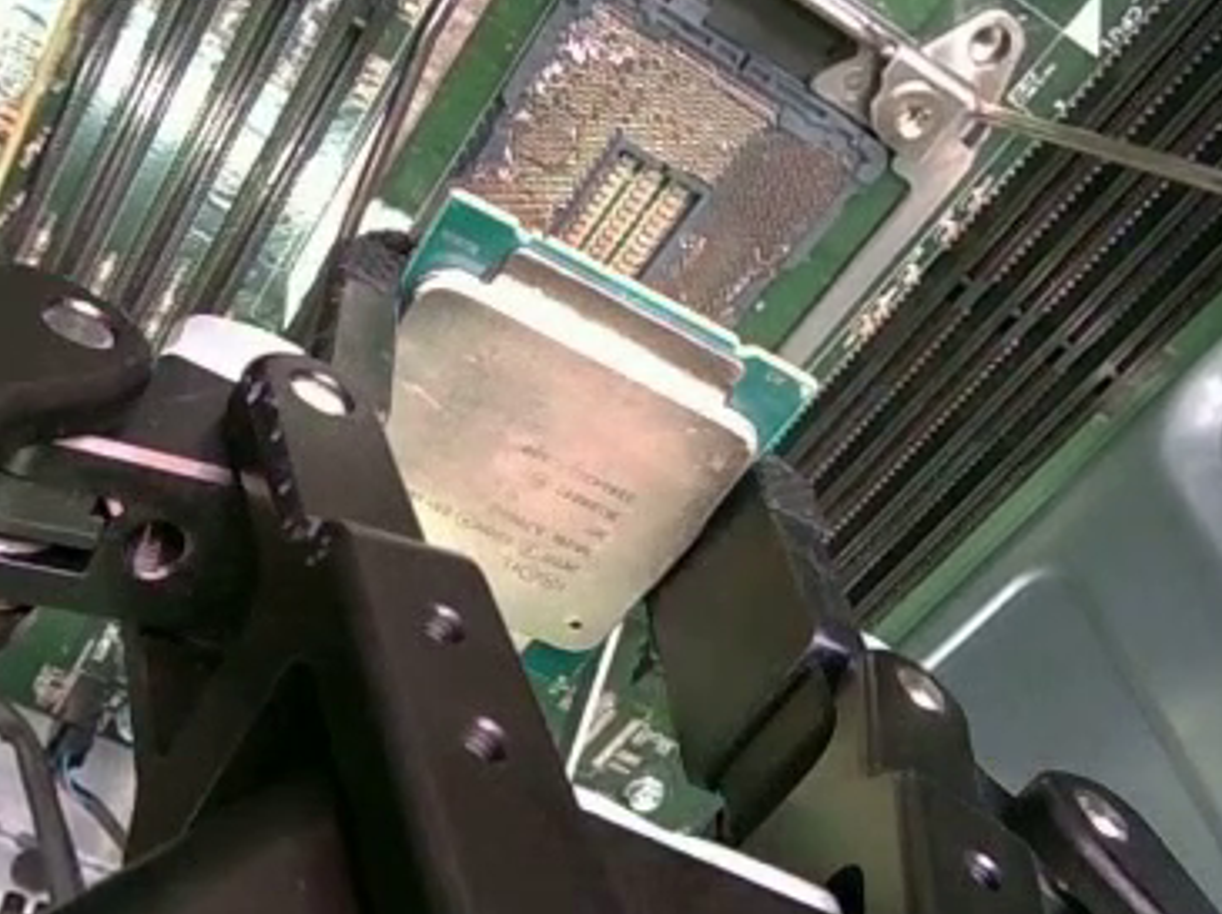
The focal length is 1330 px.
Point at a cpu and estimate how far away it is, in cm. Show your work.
Location: (574, 433)
Edges: (402, 290), (691, 540)
Size in pixels = sqrt((691 - 402)^2 + (540 - 290)^2) = 382 px
Real size ≈ 4.5 cm
Depth = focal length * real size / size in pixels = 1330 * 4.5 / 382 = 15.7 cm
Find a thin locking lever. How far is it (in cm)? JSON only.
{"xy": [1220, 189], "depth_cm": 13.9}
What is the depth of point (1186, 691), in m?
0.185
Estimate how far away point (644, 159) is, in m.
0.187
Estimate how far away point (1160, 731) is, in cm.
18.6
